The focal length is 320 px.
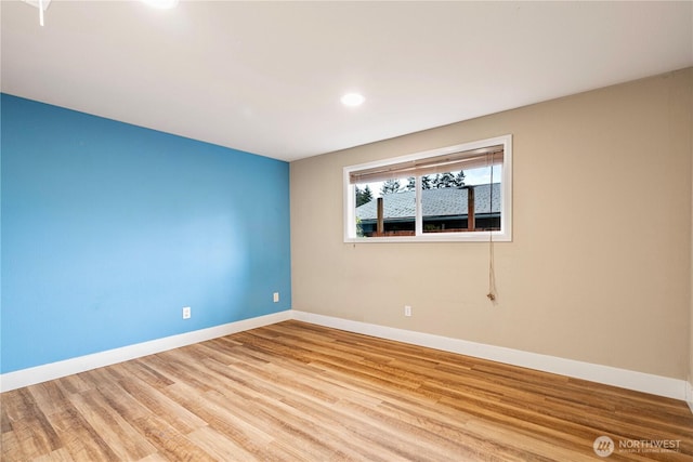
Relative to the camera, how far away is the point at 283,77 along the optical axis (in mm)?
2336

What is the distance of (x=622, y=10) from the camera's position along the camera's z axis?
5.39 feet

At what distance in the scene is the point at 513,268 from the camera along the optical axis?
9.65 feet

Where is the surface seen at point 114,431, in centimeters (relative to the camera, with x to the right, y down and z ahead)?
(-145, 125, 200)

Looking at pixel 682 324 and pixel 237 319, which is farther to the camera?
pixel 237 319

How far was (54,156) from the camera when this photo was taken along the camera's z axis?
2789mm

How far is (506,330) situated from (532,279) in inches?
21.2

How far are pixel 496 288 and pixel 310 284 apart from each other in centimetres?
252

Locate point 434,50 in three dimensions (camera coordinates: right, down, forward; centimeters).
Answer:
(55, -114, 200)

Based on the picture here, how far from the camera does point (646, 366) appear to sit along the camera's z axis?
2.37 m

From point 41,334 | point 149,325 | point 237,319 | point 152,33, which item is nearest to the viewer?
point 152,33

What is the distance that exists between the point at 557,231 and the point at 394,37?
2.08 meters

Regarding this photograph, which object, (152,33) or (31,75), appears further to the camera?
(31,75)

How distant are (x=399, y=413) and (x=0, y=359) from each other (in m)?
3.10

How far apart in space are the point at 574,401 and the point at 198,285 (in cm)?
374

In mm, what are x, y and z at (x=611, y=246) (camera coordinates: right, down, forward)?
(2071, 119, 2494)

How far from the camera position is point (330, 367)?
2971 mm

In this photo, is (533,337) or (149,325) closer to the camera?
(533,337)

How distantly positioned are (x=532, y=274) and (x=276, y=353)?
2.60 metres

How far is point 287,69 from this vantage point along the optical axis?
7.33 feet

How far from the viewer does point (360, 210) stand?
4.23 meters

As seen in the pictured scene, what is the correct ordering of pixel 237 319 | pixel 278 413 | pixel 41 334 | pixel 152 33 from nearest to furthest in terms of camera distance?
pixel 152 33 < pixel 278 413 < pixel 41 334 < pixel 237 319

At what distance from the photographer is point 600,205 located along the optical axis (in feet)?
8.32
